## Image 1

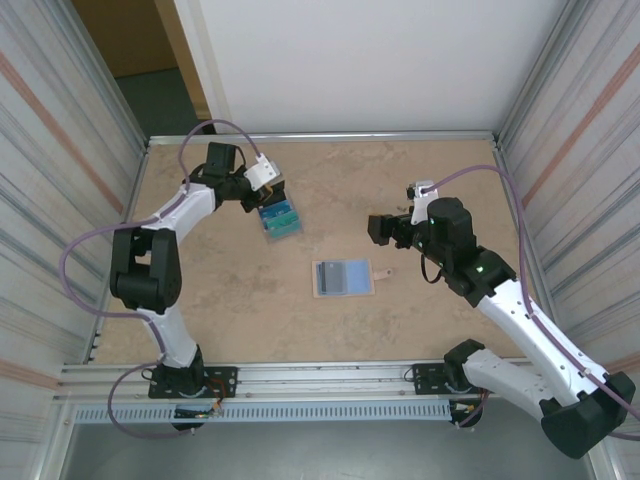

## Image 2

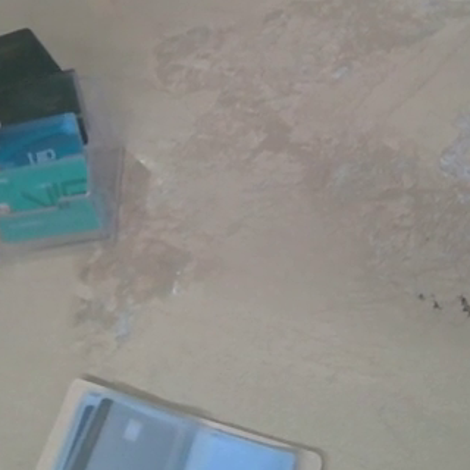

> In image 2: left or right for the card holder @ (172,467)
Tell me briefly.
Left, no doubt.
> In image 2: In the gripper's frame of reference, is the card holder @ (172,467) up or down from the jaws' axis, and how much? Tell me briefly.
0.229 meters down relative to the gripper axis.
